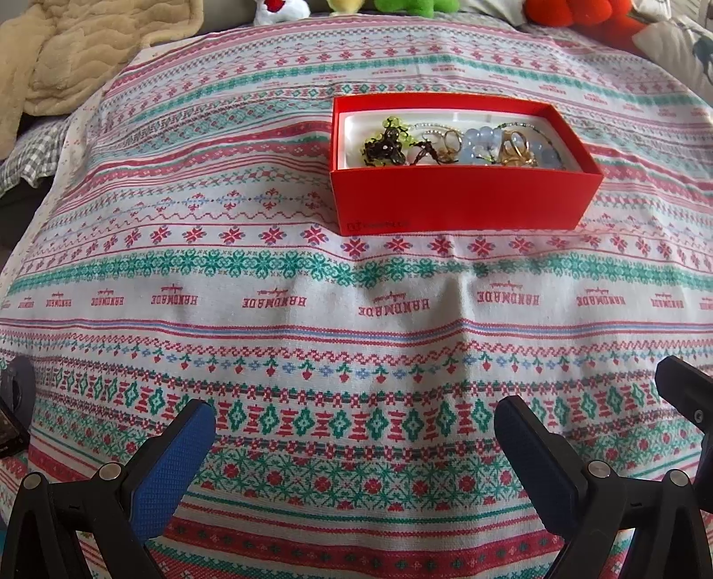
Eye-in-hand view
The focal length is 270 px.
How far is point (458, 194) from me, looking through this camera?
I'd estimate 185 mm.

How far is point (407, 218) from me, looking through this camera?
I'd estimate 204 mm.

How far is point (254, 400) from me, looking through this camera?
I'd estimate 160 mm.

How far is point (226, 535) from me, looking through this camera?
I'd estimate 121 mm.

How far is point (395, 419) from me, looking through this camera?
I'd estimate 152 mm.

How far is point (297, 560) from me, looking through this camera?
I'd estimate 115 mm.

